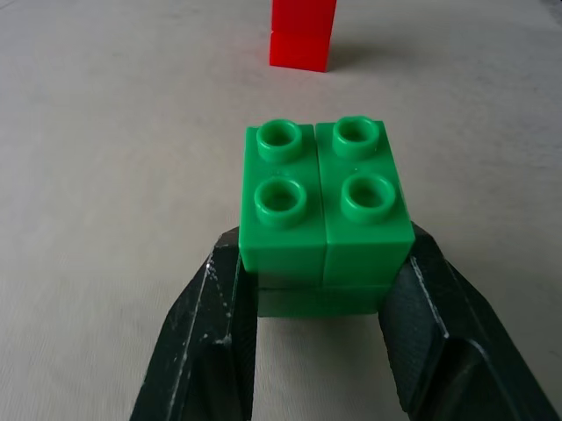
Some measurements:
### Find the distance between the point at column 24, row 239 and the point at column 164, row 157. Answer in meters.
0.058

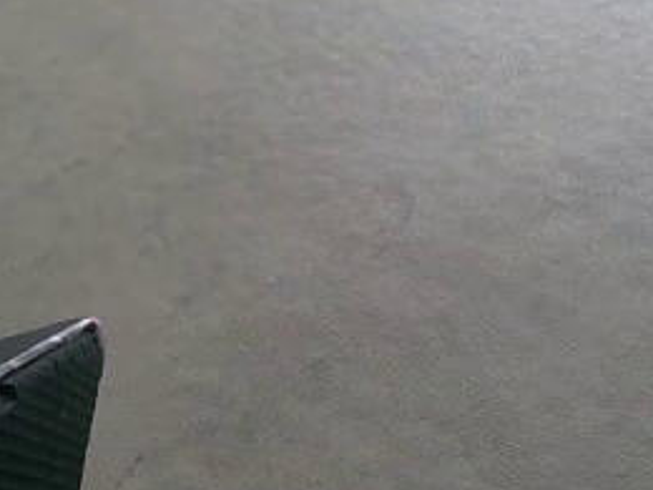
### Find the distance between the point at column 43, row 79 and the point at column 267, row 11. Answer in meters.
0.054

